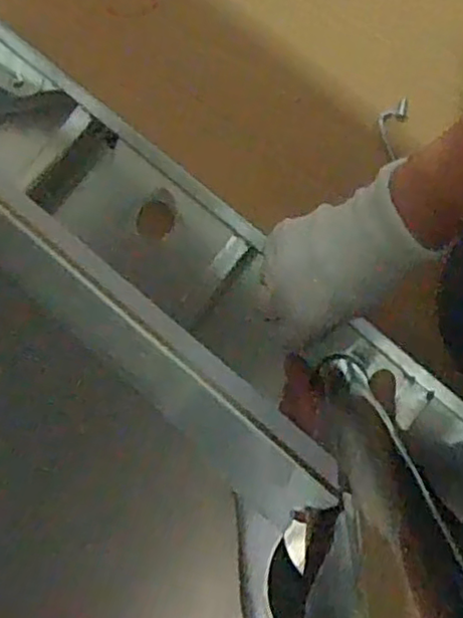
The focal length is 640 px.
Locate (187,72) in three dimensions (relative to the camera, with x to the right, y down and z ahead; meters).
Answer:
(-0.037, -0.209, 0.540)

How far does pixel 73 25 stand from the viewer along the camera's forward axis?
553mm

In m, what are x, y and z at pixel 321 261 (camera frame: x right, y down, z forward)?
(0.056, -0.032, 0.387)

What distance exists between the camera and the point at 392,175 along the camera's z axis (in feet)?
1.199

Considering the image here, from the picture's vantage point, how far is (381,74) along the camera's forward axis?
0.514m

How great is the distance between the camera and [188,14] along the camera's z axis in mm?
536

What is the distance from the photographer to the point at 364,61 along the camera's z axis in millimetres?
516

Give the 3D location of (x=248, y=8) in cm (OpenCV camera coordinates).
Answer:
(1.5, -26.4, 52.8)

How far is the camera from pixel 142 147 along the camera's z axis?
1.669 ft

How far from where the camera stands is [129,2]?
546 millimetres

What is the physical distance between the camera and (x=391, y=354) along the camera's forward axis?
0.473 m

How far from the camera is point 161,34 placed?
1.771ft
